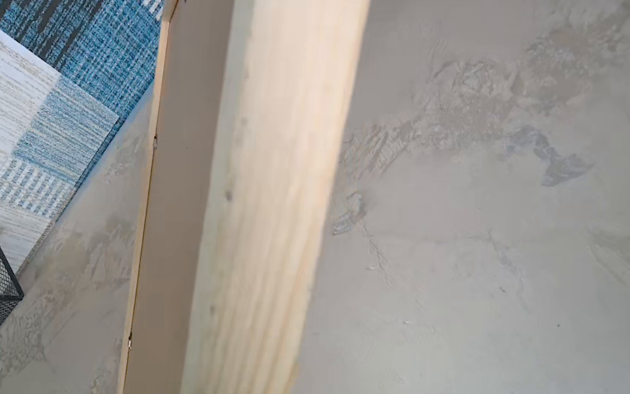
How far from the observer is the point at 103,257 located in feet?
1.536

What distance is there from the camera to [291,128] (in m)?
0.061

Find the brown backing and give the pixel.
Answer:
(193, 132)

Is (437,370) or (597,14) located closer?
(437,370)

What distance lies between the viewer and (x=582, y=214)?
14.09 inches

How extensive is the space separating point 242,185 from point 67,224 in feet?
1.900

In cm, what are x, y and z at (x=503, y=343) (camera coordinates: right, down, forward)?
(14.3, 11.1, 34.1)

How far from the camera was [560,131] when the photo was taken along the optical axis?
1.249 feet

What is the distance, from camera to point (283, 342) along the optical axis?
0.065m

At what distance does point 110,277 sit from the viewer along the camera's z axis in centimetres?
45.5

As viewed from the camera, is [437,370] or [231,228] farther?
[437,370]

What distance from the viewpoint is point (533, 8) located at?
0.419 m

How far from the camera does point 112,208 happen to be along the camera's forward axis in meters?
0.488

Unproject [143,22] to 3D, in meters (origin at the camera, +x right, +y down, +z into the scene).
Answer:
(-0.248, -0.237, 0.516)

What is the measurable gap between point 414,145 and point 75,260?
0.465 m

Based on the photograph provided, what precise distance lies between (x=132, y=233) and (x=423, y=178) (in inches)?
14.03

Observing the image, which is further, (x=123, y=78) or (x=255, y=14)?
(x=123, y=78)

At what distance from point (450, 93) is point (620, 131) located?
124 mm
